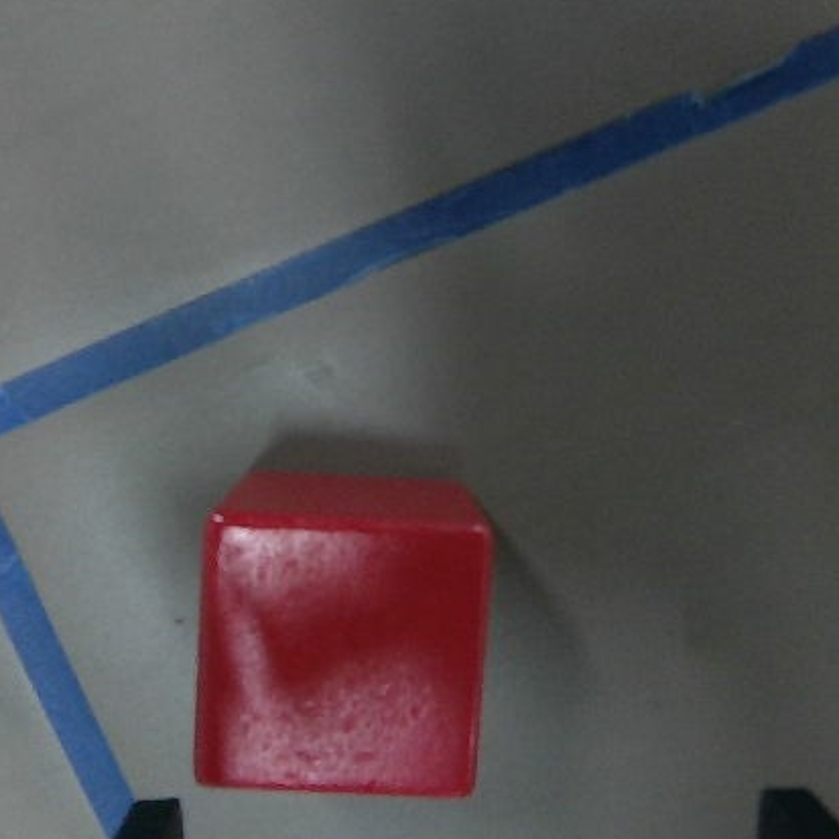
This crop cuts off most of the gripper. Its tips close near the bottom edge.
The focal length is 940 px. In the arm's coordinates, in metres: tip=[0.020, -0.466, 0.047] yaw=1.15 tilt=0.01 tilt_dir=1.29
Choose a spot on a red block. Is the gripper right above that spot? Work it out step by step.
Red block: at (342, 584)
Where the gripper would land: (462, 802)
Offset right in the picture ≈ -0.020 m
Offset up in the picture ≈ 0.040 m
Picture right, in the arm's axes = (cos(yaw), sin(yaw)) = (cos(1.15), sin(1.15)) = (0.408, 0.913)
Picture up, in the arm's axes = (-sin(yaw), cos(yaw)) = (-0.913, 0.408)
Move = offset right × picture right + offset up × picture up = -0.020 × (0.408, 0.913) + 0.040 × (-0.913, 0.408) = (-0.045, -0.002) m
New position = tip + move = (0.020, -0.466) + (-0.045, -0.002) = (-0.025, -0.468) m
Distance to move = √((-0.045)² + (-0.002)²) = 0.045 m
Lined up (within 0.02 m)? 0.045 ≥ 0.02, so no
